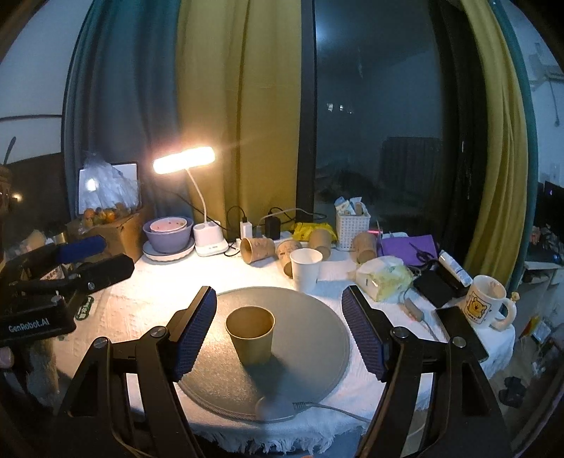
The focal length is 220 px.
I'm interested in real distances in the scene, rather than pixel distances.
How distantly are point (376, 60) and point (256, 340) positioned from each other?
1.05 meters

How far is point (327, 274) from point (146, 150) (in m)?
0.69

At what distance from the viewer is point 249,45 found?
0.45 metres

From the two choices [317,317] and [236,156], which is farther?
[236,156]

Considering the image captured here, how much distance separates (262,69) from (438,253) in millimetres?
734

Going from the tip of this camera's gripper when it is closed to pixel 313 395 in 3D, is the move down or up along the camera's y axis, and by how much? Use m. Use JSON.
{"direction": "down", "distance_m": 0.191}

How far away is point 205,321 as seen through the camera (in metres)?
0.09

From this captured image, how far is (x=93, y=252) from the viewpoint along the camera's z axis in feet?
0.51

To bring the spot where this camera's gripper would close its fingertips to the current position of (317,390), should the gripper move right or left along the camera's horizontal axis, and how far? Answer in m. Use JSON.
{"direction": "right", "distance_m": 0.052}

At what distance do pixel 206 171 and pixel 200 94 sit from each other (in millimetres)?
231

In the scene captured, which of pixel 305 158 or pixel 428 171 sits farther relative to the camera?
pixel 428 171

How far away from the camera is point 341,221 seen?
631mm

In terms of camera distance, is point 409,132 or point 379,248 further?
point 409,132

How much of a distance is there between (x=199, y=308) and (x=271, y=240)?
0.53 metres

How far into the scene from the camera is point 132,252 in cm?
52.4

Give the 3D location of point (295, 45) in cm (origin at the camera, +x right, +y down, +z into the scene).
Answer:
(4.7, -52.0, 44.5)

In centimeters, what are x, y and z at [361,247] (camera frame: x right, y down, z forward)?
(22.8, 4.6, 56.8)

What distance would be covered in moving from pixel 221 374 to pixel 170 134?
620 millimetres

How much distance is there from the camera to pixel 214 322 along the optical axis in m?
0.37

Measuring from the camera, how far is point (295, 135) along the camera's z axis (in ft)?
1.93

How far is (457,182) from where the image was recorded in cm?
78.2

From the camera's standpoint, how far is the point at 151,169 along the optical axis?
0.63 metres

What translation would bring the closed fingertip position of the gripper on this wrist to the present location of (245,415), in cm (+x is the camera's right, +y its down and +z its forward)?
(-4.5, 20.2, 7.2)

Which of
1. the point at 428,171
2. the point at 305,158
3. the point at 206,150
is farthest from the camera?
the point at 428,171

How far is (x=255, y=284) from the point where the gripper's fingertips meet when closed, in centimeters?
39.0

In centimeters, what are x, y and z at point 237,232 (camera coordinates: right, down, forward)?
(-13.6, 0.6, 70.5)

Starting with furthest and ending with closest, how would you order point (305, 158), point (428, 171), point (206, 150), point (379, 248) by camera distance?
1. point (428, 171)
2. point (305, 158)
3. point (379, 248)
4. point (206, 150)
